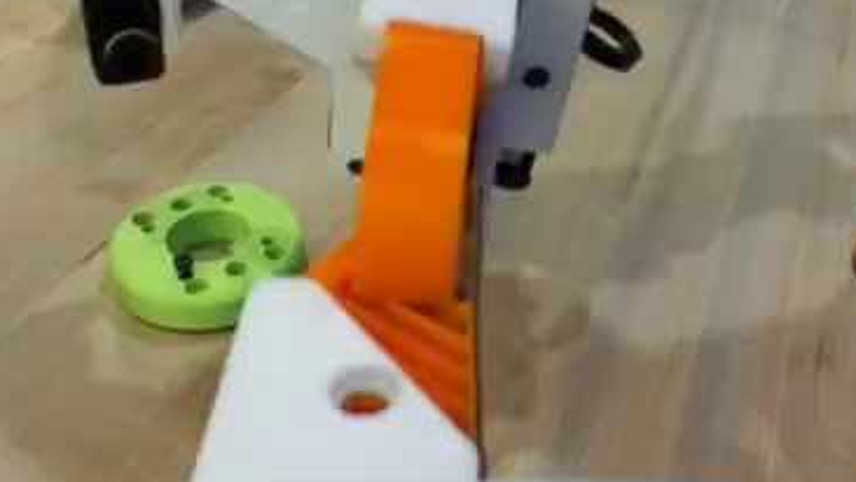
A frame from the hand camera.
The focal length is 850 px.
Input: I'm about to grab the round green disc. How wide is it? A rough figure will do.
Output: 3 in
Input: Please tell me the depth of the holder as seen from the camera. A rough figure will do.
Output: 15 in
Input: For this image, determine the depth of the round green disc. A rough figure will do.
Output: 16 in
